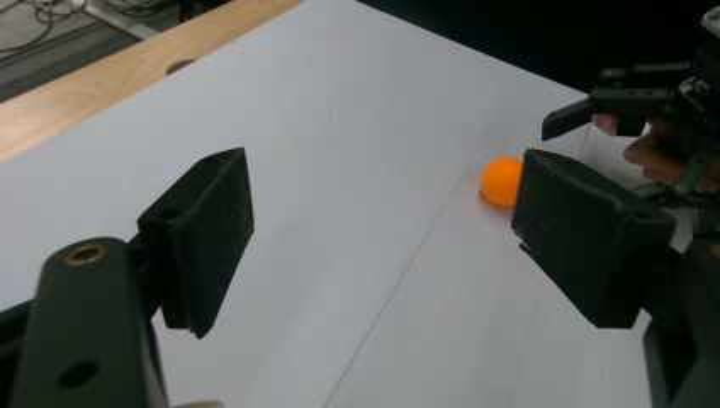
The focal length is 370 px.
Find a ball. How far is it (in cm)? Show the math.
Pixel: (500, 181)
Edges: (493, 207), (505, 157)
Span in pixels = sqrt((505 - 493)^2 + (207 - 157)^2) = 51 px
True span: about 4.2 cm
Depth = focal length * true span / span in pixels = 370 * 4.2 / 51 = 30.5 cm
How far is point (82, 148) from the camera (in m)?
0.295
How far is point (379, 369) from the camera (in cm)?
22.2
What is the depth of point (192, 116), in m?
0.334
